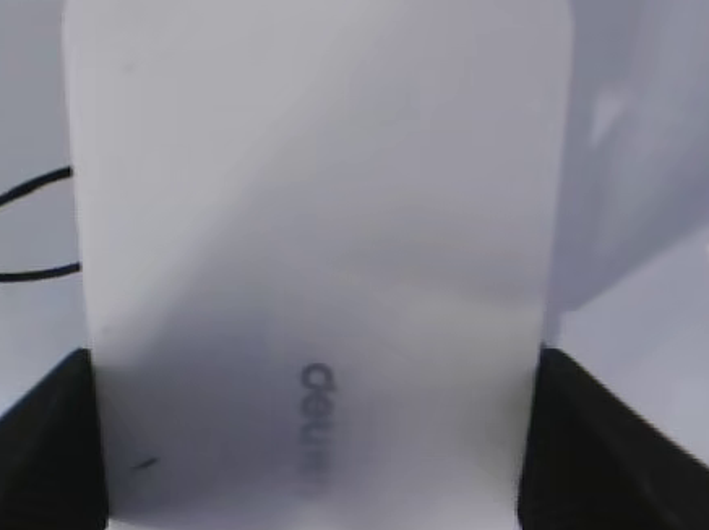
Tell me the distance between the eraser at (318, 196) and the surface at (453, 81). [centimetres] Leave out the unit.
2.2
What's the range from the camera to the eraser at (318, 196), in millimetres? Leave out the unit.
100
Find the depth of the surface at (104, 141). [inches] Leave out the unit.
3.8
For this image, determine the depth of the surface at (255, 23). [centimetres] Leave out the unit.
9.2
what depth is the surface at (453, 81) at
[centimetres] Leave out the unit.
9.6
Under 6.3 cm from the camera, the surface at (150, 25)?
Nope
